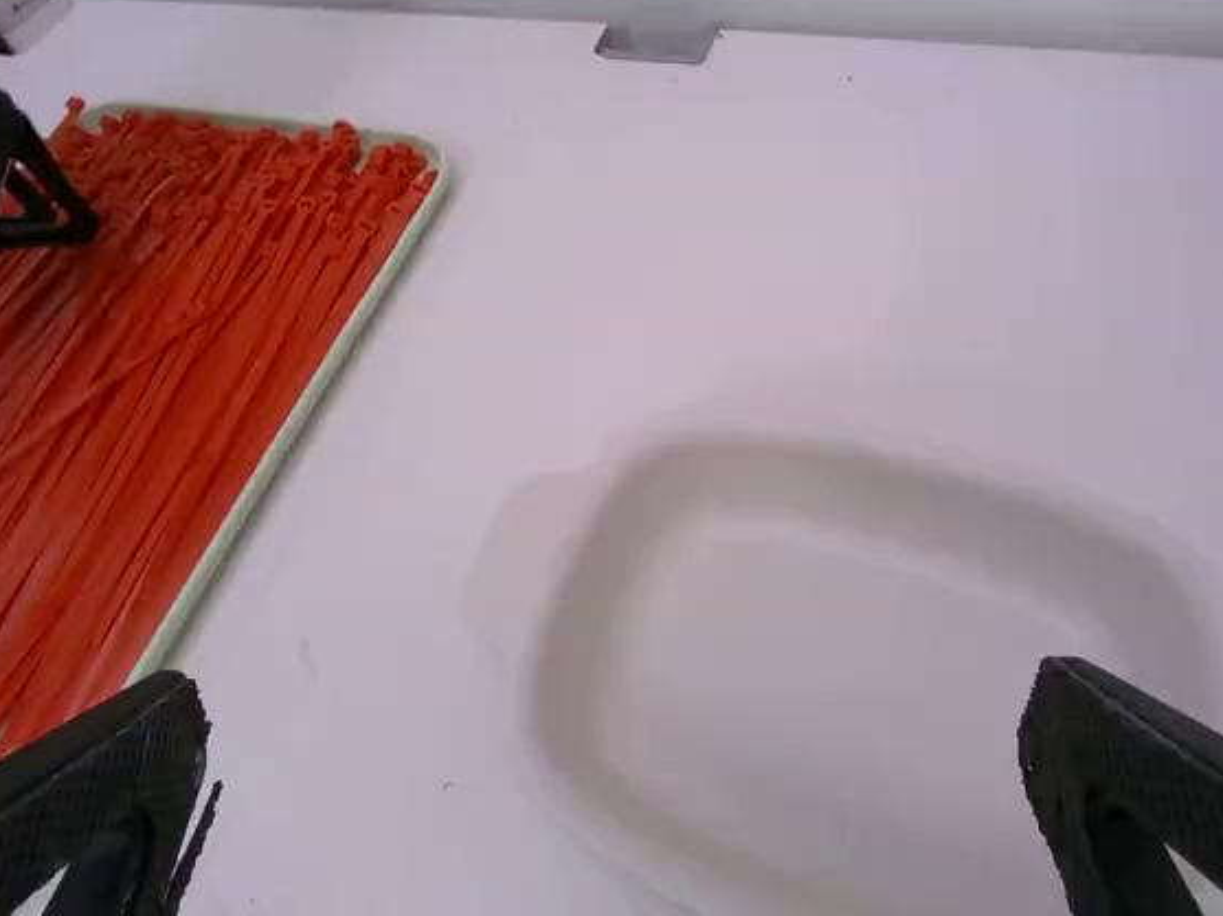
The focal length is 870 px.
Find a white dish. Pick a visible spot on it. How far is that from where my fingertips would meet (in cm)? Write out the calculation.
Where the fingertips would meet: pixel (617, 714), depth ≈ 9.5 cm
White dish: pixel (780, 646), depth ≈ 28.2 cm
Ahead = object depth - fingertip depth = 28.2 - 9.5 = 18.7 cm
Right of the fingertips ≈ 5.5 cm
Down from the fingertips ≈ 4.7 cm
Distance = √(ahead² + right² + down²) = √(18.7² + 5.5² + 4.7²) = 20.1 cm
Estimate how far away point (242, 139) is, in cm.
46.9
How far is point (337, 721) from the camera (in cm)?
29.6
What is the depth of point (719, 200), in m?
0.40
